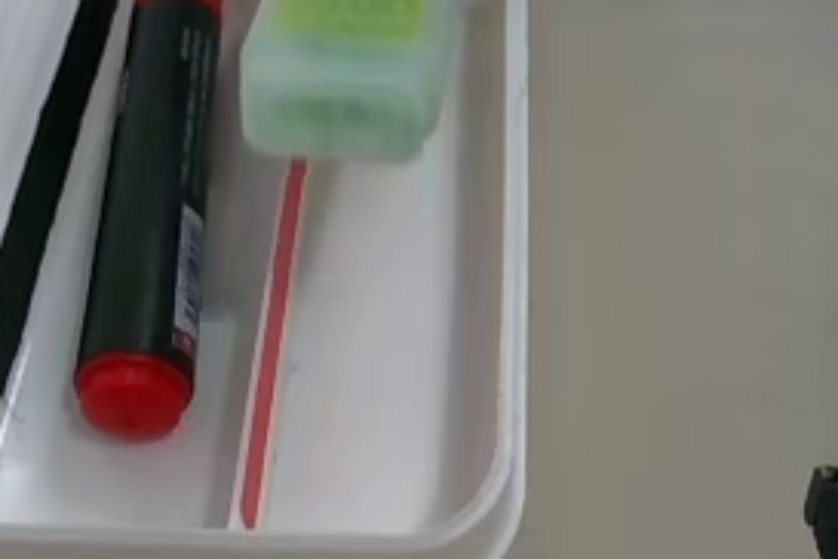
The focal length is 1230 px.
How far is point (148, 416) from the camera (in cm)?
19.2
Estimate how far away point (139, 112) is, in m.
0.221
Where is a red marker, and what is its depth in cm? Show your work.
Location: (148, 176)
Opposite edges: (109, 170), (206, 182)
Apparent size = sqrt((206 - 109)^2 + (182 - 170)^2) = 98 px
Real size ≈ 1.7 cm
Distance from the camera = focal length * real size / apparent size = 1230 * 1.7 / 98 = 21.3 cm
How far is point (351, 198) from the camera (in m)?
0.222
